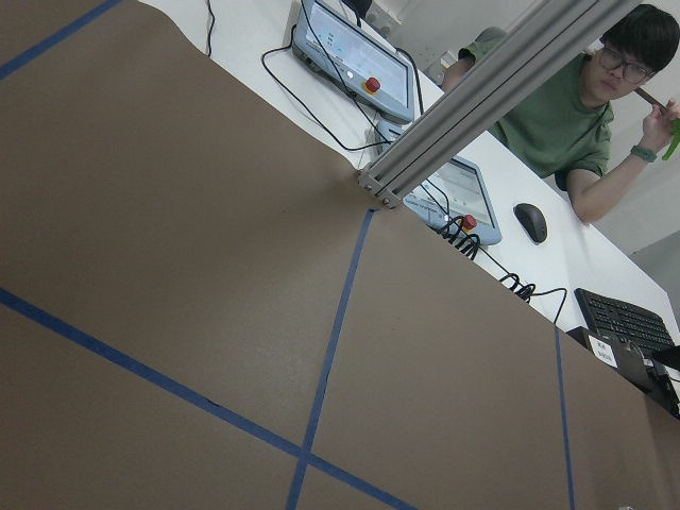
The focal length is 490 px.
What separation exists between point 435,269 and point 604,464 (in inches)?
14.98

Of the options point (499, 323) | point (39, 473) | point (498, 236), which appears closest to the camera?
point (39, 473)

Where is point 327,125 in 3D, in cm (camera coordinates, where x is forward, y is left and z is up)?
(90.4, 2.3, 24.2)

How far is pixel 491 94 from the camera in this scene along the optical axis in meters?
0.553

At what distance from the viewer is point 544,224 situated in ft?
3.951

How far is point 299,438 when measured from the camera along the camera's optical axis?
0.443m

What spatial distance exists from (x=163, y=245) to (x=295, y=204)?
182mm

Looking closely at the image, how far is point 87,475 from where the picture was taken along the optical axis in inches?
13.13

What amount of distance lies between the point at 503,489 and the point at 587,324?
70.2cm

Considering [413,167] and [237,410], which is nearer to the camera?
[237,410]

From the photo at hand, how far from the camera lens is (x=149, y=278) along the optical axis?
0.431 meters

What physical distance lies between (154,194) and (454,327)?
1.341 ft

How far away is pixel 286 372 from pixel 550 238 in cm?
99.6

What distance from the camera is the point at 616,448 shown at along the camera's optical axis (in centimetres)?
75.9

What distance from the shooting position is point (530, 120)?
58.15 inches

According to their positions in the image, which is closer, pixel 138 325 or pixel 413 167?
pixel 138 325

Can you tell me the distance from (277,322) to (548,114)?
128.5 centimetres

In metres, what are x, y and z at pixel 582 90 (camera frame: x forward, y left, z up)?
(1.431, -0.703, 0.485)

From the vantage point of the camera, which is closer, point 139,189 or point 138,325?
point 138,325

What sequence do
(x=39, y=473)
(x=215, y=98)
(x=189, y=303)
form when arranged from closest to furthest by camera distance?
(x=39, y=473), (x=189, y=303), (x=215, y=98)

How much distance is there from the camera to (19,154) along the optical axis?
415 millimetres

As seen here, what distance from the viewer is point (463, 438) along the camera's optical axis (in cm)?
56.9

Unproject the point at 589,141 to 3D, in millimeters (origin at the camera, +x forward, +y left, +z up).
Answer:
(1502, -757, 354)
